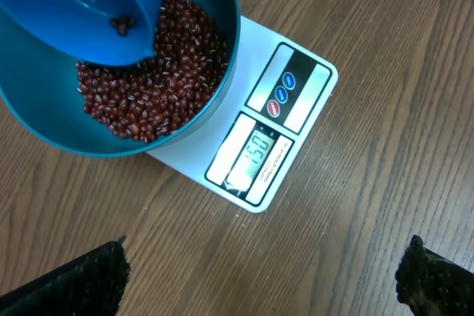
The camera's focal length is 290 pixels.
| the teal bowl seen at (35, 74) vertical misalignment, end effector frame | 3 cm up |
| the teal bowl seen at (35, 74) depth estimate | 21 cm |
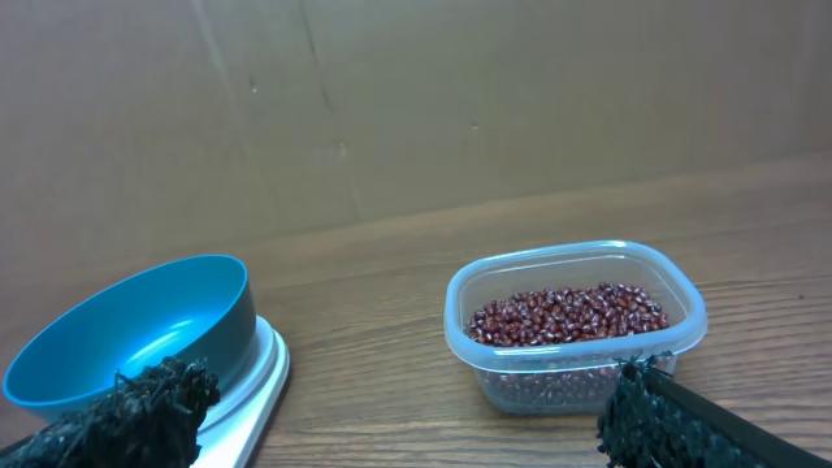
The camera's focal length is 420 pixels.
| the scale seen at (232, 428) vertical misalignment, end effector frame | 19 cm down |
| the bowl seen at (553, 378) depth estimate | 25 cm |
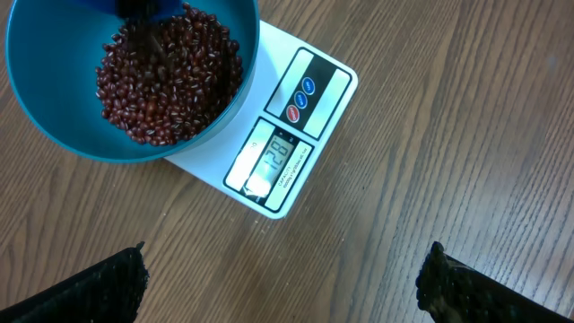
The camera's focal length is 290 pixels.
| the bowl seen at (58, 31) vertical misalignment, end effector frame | 6 cm up |
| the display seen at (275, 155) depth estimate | 26 cm |
